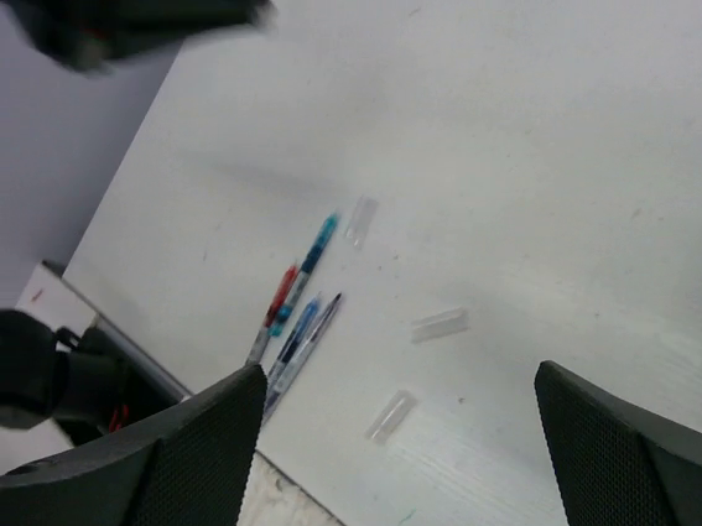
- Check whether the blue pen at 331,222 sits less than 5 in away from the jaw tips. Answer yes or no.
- No.
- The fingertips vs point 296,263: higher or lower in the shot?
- Lower.
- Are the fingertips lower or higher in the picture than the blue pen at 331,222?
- Lower.
